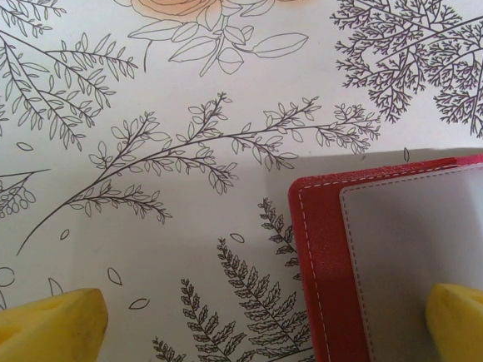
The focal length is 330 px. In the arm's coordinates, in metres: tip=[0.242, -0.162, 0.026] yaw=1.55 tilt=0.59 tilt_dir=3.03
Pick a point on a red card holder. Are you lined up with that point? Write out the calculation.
Red card holder: pixel (328, 274)
Where the gripper would land: (263, 291)
Offset right in the picture ~ 0.018 m
Offset up in the picture ~ 0.006 m
Picture right, in the arm's axes = (cos(yaw), sin(yaw)) = (cos(1.55), sin(1.55)) = (0.021, 1.000)
Picture up, in the arm's axes = (-sin(yaw), cos(yaw)) = (-1.000, 0.021)
Move = offset right * picture right + offset up * picture up = 0.018 * (0.021, 1.000) + 0.006 * (-1.000, 0.021) = (-0.006, 0.018) m
New position = tip + move = (0.242, -0.162) + (-0.006, 0.018) = (0.236, -0.144) m
Distance to move = sqrt((-0.006)**2 + 0.018**2) = 0.019 m
Lined up (within 0.02 m)? 0.019 < 0.02, so yes
